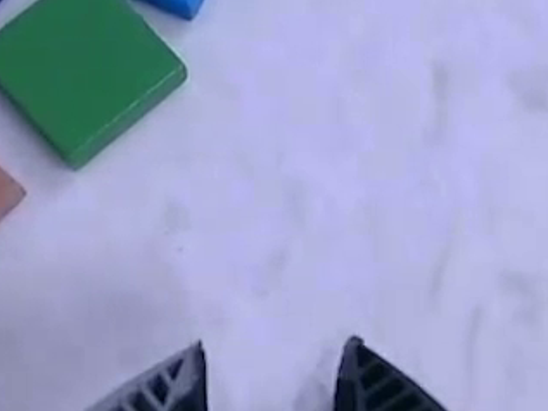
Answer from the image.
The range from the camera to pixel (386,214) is 18.4 cm.
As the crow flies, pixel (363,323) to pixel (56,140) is 8.2 cm.
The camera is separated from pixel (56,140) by 17.8 cm.
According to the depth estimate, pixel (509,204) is 18.6 cm from the camera.
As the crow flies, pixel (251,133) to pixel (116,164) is 3.3 cm.
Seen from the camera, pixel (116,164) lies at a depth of 18.5 cm.
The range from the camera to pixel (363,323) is 17.7 cm.
